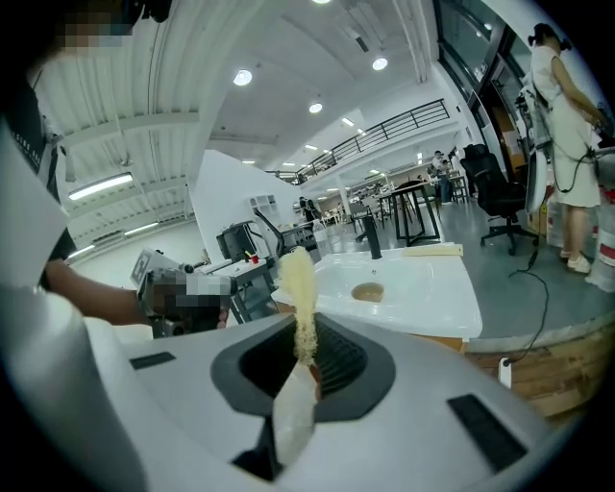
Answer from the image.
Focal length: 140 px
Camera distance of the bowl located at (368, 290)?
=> 50.3 cm
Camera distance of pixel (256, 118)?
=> 472.6 cm
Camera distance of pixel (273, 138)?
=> 630.6 cm
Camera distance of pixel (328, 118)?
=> 518.5 cm
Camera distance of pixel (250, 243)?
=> 269.1 cm
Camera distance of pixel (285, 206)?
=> 515.4 cm
